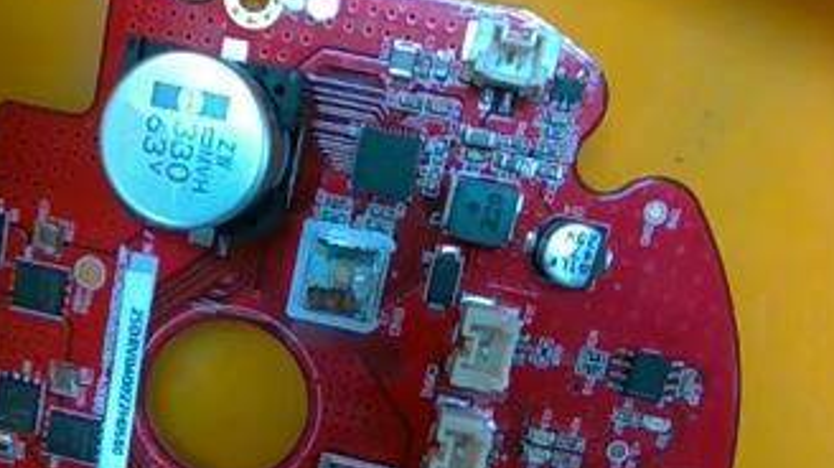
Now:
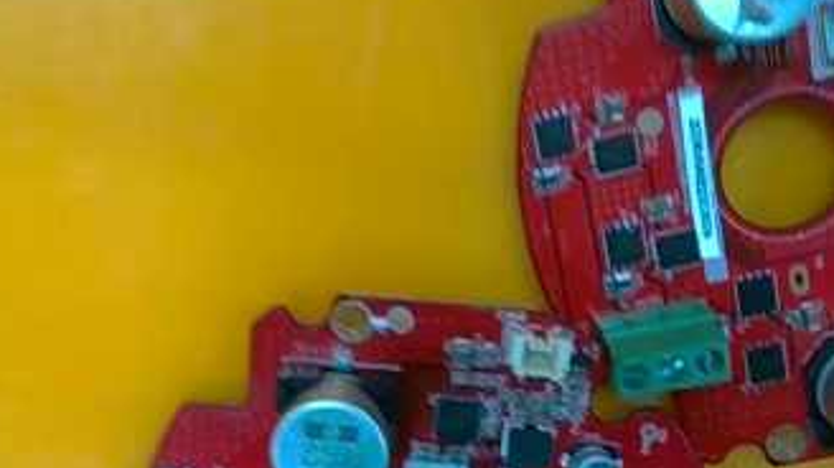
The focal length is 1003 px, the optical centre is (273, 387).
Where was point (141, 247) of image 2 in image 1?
out of view
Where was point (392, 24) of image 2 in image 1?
out of view
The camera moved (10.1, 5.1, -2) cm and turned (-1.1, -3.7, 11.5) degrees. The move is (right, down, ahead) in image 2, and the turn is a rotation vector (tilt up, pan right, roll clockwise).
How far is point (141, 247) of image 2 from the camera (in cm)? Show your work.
Same point in image 1: out of view, so can't triangulate
Depth by eye ≈ 14.9 cm
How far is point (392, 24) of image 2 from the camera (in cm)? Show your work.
Same point in image 1: out of view, so can't triangulate
Depth by eye ≈ 14.0 cm
